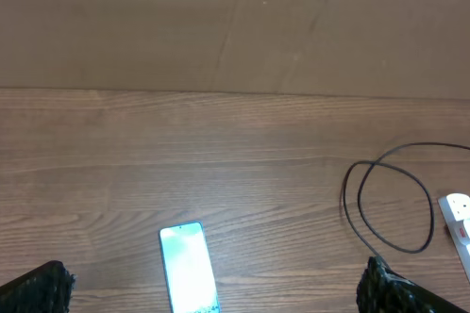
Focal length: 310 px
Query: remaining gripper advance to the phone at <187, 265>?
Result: 12.6 in.
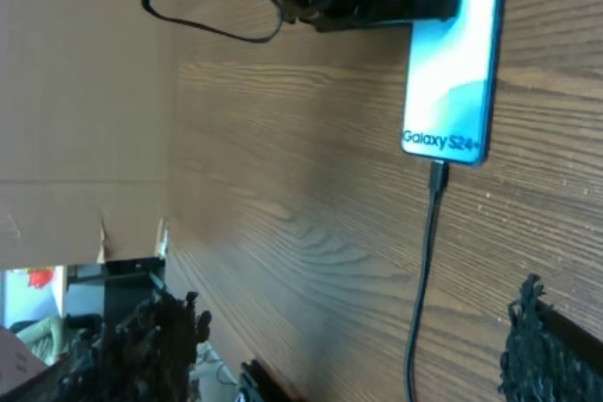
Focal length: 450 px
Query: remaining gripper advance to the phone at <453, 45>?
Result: 9.9 in.
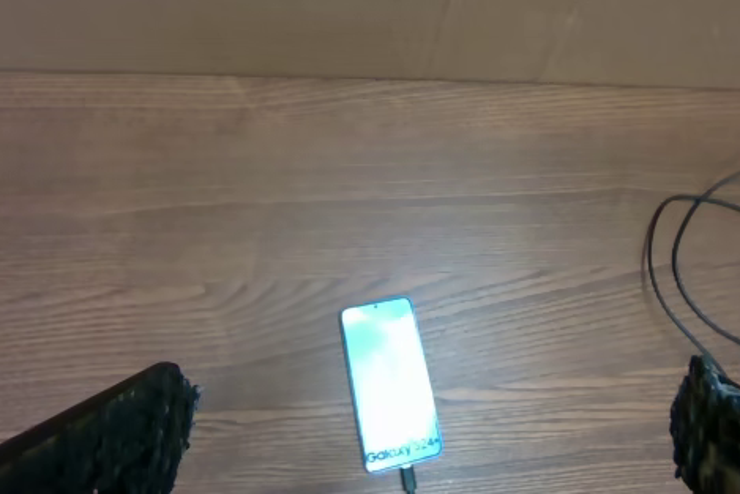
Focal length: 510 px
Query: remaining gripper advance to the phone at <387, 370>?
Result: 12.6 in.
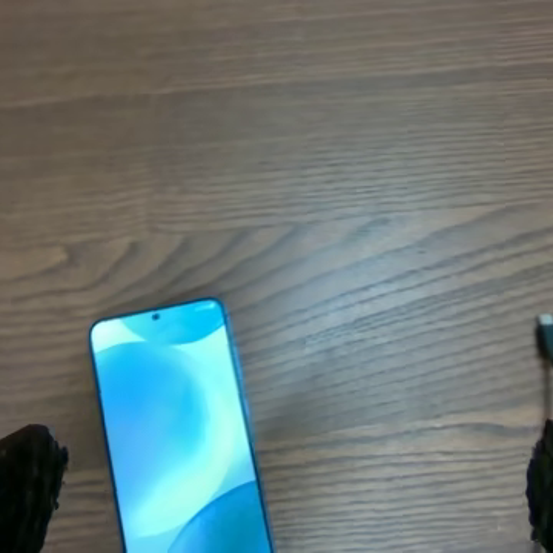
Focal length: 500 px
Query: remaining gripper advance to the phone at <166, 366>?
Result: 5.9 in.
